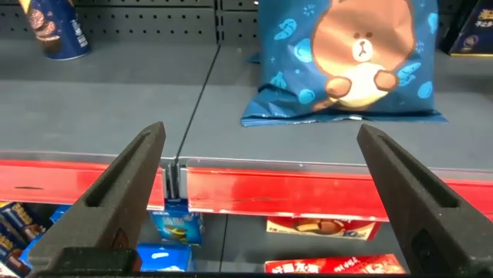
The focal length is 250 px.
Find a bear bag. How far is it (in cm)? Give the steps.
Location: (354, 62)
Edge pixels: (261, 63), (434, 59)
Span in the image = √((434 − 261)² + (63 − 59)²) = 173 px
Actual span ≈ 15.7 cm
Distance from the camera = focal length × actual span ÷ span in the image = 250 × 15.7 ÷ 173 = 22.7 cm
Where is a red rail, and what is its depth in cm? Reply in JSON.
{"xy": [308, 189], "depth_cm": 21.3}
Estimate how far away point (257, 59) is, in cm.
37.5
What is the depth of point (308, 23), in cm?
22.1
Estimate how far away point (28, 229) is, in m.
0.533
